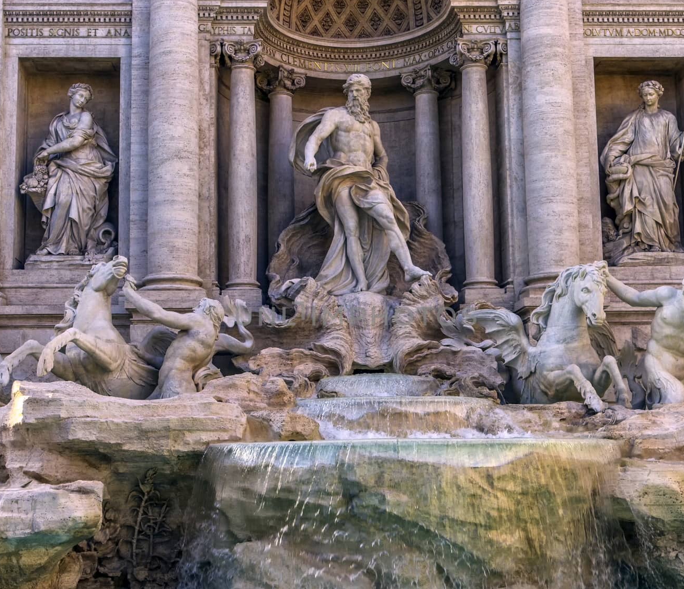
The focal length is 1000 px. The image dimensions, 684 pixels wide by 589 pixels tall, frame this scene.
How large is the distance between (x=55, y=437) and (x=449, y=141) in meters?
9.94

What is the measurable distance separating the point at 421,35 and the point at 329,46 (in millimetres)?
1598

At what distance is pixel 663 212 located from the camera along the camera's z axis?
15.3 meters

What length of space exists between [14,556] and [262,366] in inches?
202

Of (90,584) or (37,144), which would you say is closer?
(90,584)

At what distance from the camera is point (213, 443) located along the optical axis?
29.3 ft

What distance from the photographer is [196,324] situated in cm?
1172

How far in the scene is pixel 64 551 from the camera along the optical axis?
818 centimetres

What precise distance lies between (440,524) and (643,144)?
9461 millimetres

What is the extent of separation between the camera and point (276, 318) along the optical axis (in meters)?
14.0

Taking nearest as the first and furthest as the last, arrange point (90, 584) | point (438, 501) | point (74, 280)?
1. point (438, 501)
2. point (90, 584)
3. point (74, 280)

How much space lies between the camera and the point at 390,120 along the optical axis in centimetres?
1752

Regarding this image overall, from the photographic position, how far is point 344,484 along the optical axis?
26.2 ft

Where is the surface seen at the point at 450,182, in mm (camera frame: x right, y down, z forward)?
(1813, -1860, 16799)

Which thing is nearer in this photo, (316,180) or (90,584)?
(90,584)

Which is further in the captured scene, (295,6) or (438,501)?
(295,6)

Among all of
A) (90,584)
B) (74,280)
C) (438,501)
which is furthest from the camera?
(74,280)

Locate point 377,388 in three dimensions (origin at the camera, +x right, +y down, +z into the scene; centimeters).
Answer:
(43, 113, 1199)

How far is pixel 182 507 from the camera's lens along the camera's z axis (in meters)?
9.52

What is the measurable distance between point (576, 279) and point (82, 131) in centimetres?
789

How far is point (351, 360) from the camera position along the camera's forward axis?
525 inches

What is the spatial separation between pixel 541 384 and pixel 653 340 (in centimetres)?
135

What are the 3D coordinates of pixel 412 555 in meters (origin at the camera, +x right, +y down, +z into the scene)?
(0.56, 2.07, 7.93)
